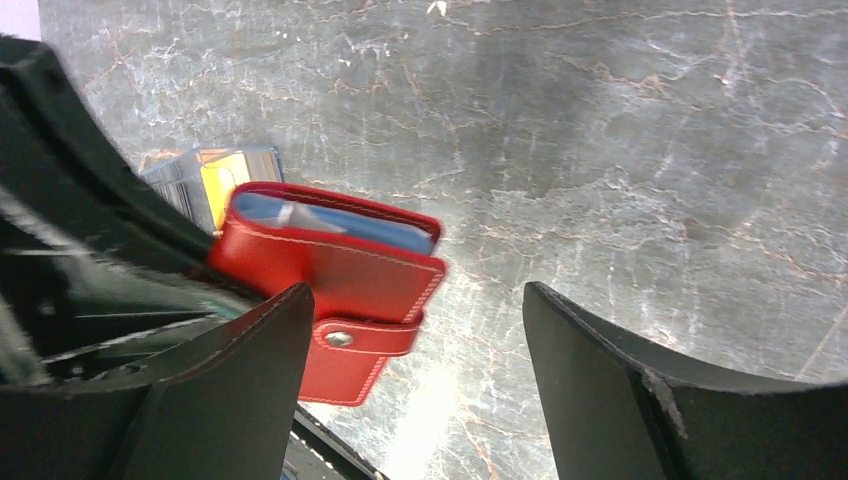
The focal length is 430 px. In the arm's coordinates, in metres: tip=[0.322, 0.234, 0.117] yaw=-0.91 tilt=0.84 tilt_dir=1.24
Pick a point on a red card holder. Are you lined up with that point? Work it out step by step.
Red card holder: pixel (372, 280)
Going straight down, the gripper lands at: (422, 289)
Error right in the image: about -0.013 m
Error up in the image: about 0.004 m
Image right, in the arm's axes = (cos(yaw), sin(yaw)) = (cos(-0.91), sin(-0.91)) = (0.614, -0.790)
Image up, in the arm's axes = (-sin(yaw), cos(yaw)) = (0.790, 0.614)
Move = error right * image right + error up * image up = -0.013 * (0.614, -0.790) + 0.004 * (0.790, 0.614) = (-0.005, 0.013) m
Target = tip + move = (0.322, 0.234) + (-0.005, 0.013) = (0.317, 0.247) m
Length of the move = sqrt((-0.005)^2 + 0.013^2) = 0.014 m
Lined up (within 0.02 m)? 0.014 < 0.02, so yes
